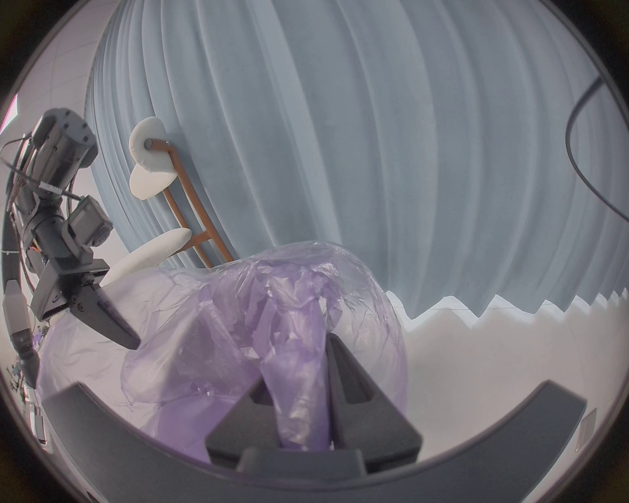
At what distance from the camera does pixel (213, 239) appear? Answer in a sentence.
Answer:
Pixel (213, 239) appears at a camera distance of 0.505m.
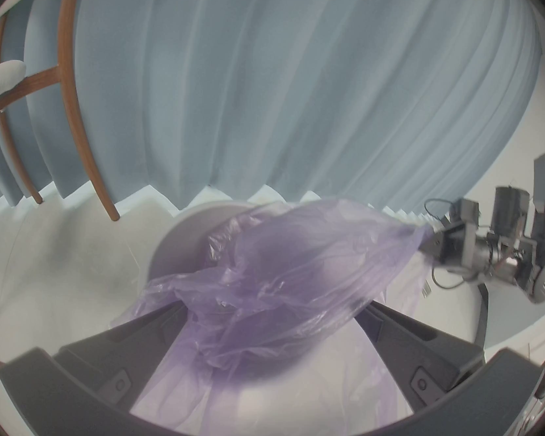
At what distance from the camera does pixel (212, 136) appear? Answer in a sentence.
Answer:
Pixel (212, 136) appears at a camera distance of 0.394m.
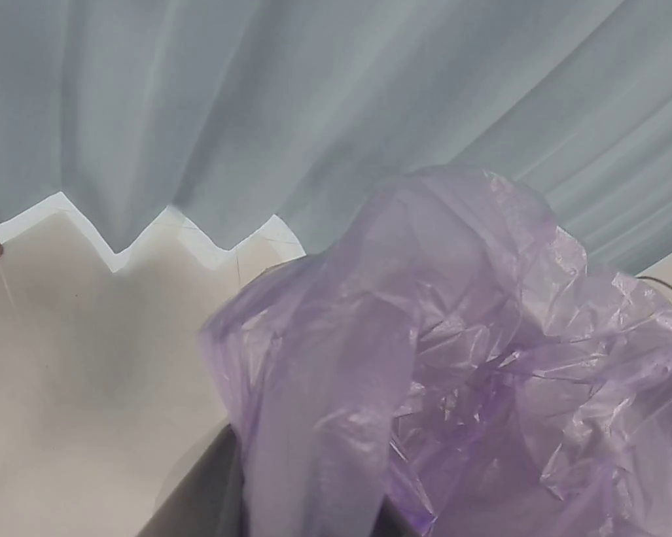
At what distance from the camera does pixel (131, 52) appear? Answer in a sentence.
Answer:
Pixel (131, 52) appears at a camera distance of 0.228m.
